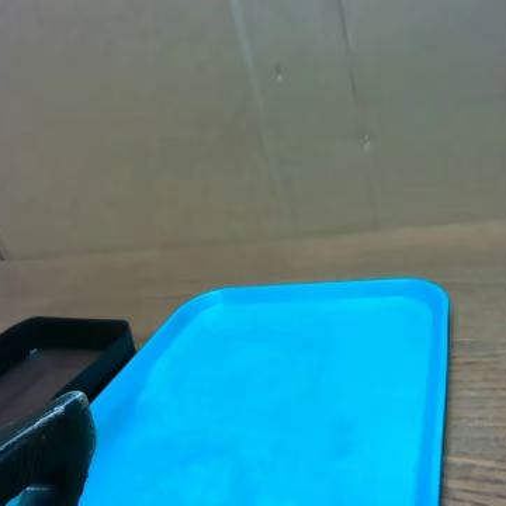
(1) How much space is there between your fingertips and the tray at x=301, y=373 (millimetres)? Roughly is fine. Digits only.
Solution: 305
